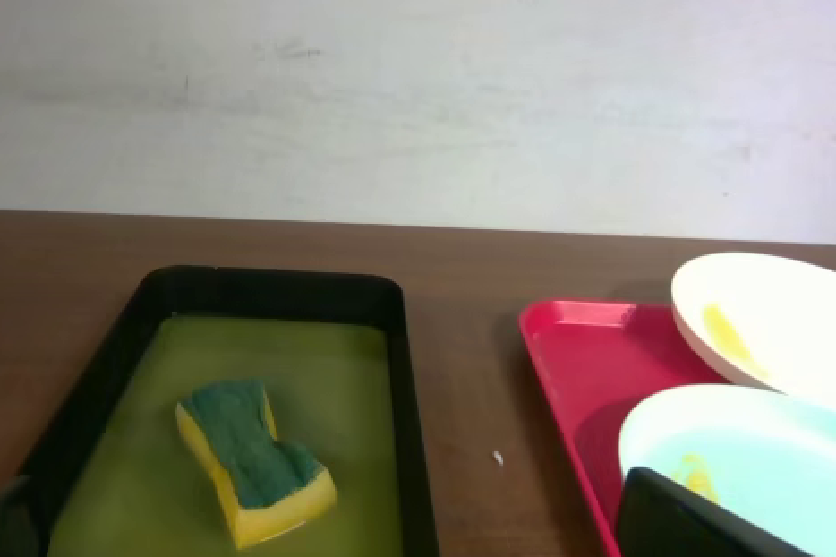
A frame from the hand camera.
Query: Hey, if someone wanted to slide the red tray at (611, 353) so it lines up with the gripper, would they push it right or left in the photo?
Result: left
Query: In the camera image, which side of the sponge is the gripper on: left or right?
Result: right
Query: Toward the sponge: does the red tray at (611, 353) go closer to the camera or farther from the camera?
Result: closer
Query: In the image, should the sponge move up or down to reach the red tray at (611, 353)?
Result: up
